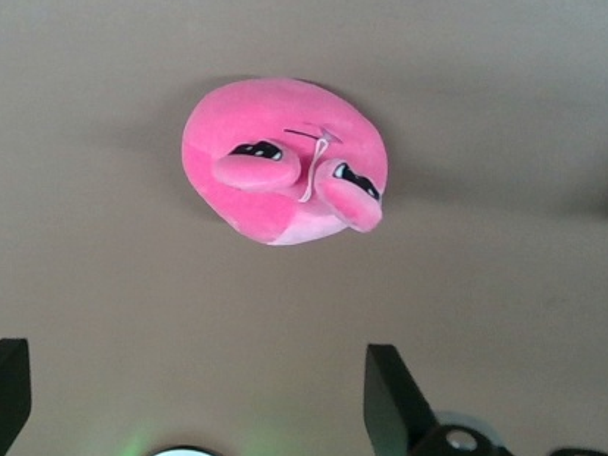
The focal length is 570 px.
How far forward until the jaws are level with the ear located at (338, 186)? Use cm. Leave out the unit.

24.5

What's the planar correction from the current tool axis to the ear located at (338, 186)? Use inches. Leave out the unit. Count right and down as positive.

3.3, -1.0

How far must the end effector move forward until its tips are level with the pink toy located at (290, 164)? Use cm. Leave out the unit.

24.1

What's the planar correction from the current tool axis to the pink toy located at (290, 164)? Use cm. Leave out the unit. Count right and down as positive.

4.9, -4.1

